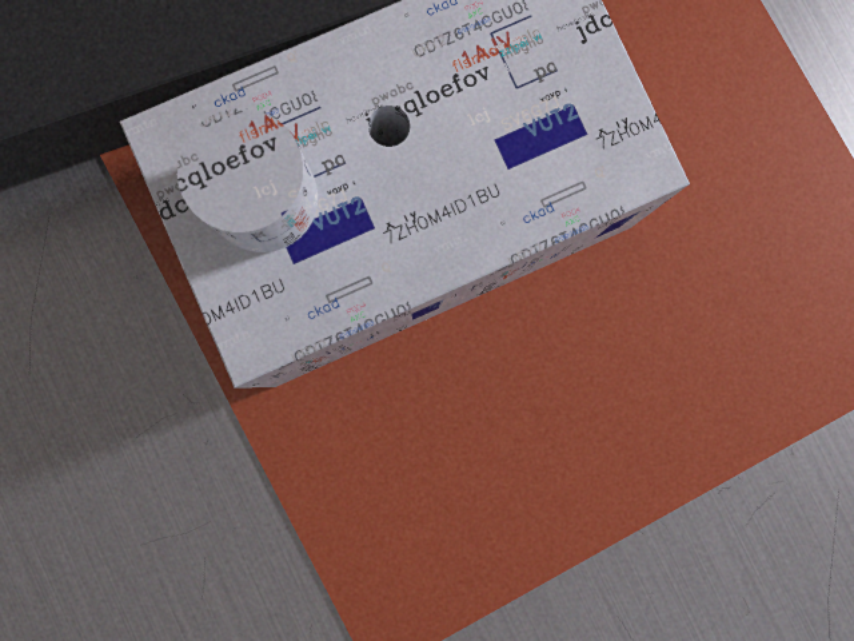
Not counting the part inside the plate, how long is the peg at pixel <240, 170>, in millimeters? 30 mm
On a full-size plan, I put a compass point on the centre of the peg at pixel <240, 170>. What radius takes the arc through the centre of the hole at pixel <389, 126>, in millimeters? 40 mm
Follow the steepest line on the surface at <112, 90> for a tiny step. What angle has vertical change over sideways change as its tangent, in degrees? 1°
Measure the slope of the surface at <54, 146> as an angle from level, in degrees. 90°
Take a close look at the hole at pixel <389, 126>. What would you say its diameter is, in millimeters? 12 mm
